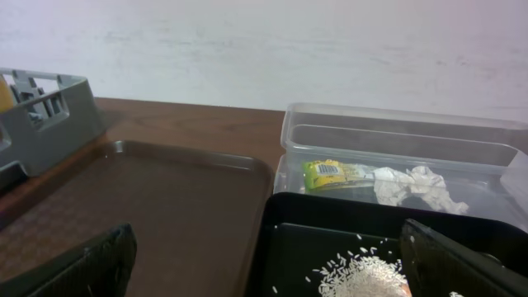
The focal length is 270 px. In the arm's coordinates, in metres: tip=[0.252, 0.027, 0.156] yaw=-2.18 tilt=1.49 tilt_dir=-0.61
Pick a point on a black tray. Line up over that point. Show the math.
Black tray: pixel (312, 226)
Where the gripper would land: below the image
Offset right in the image ≈ 0.061 m
Offset up in the image ≈ 0.166 m
Image right, in the arm's axes = (cos(yaw), sin(yaw)) = (cos(-2.18), sin(-2.18)) = (-0.572, -0.820)
Image up, in the arm's axes = (-sin(yaw), cos(yaw)) = (0.820, -0.572)
Move = offset right × image right + offset up × image up = 0.061 × (-0.572, -0.820) + 0.166 × (0.820, -0.572) = (0.101, -0.145) m
New position = tip + move = (0.252, 0.027) + (0.101, -0.145) = (0.353, -0.118) m
Distance to move = √(0.101² + (-0.145)²) = 0.177 m
Lined up to begin with (within 0.02 m)? 0.177 ≥ 0.02, so no
